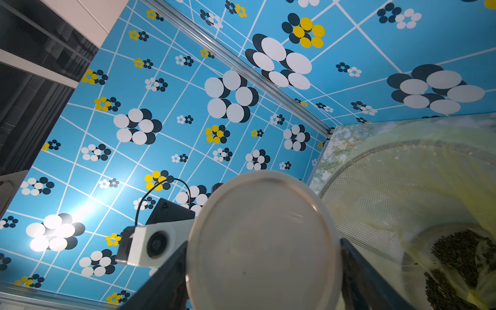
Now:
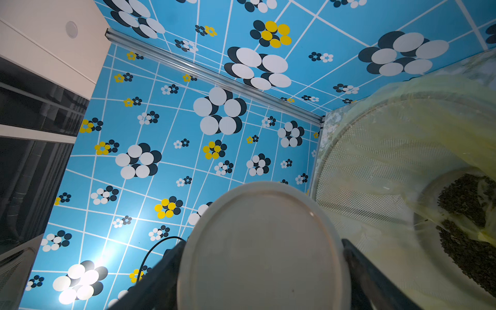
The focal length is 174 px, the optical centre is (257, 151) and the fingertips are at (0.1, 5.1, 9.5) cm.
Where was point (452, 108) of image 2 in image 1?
[494, 173]
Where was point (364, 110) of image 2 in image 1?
[389, 143]
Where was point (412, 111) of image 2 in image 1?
[443, 160]
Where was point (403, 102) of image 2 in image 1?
[437, 149]
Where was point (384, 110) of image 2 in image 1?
[411, 150]
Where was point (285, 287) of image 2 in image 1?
out of view
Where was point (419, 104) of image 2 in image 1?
[455, 156]
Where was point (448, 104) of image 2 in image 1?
[492, 168]
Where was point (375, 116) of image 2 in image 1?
[399, 153]
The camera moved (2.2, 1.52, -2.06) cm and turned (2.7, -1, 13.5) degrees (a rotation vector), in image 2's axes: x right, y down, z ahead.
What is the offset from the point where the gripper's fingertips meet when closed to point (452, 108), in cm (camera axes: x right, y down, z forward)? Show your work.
Same point in image 1: (494, 173)
Lens distortion: small
With the camera's turn undone = (494, 173) rotated by (-2.7, 1, -13.5) degrees = (502, 124)
Shift in x = 502 - 452 = 50 px
Pixels from centre = 502 - 257 = 245 px
Depth = (focal length · move right - pixels from centre · move ahead) / shift = (174 · 2.2 - 245 · (-2.06)) / 50 = (382.8 - (-504.7)) / 50 = 887.5 / 50 = 17.8 cm
Right of the camera ≈ 20.1 cm
Down from the camera ≈ -4.2 cm
From the fingertips = (right, down, depth) - fingertips = (20.1, -4.2, 17.8) - (0.1, 5.1, 9.5) = (20.0, -9.3, 8.3) cm
Between the fingers? no
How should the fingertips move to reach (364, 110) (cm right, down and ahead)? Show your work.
Same point in image 1: (389, 143)
Lens distortion: small
With the camera's turn undone = (389, 143) rotated by (-2.7, 1, -13.5) degrees = (388, 120)
Shift in x = 388 - 364 = 24 px
Pixels from centre = 388 - 257 = 131 px
Depth = (focal length · move right - pixels from centre · move ahead) / shift = (174 · 2.2 - 131 · (-2.06)) / 24 = (382.8 - (-269.86)) / 24 = 652.66 / 24 = 27.2 cm
Right of the camera ≈ 16.8 cm
Down from the camera ≈ -6.0 cm
From the fingertips = (right, down, depth) - fingertips = (16.8, -6.0, 27.2) - (0.1, 5.1, 9.5) = (16.7, -11.1, 17.7) cm
Between the fingers? no
